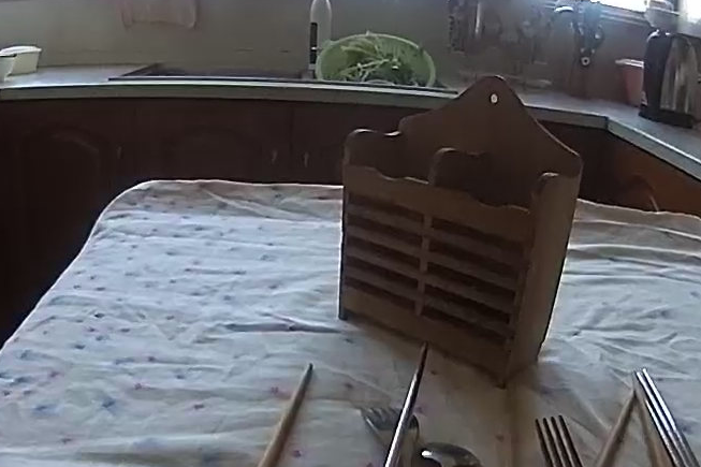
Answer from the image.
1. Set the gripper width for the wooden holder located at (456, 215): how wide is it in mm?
154 mm
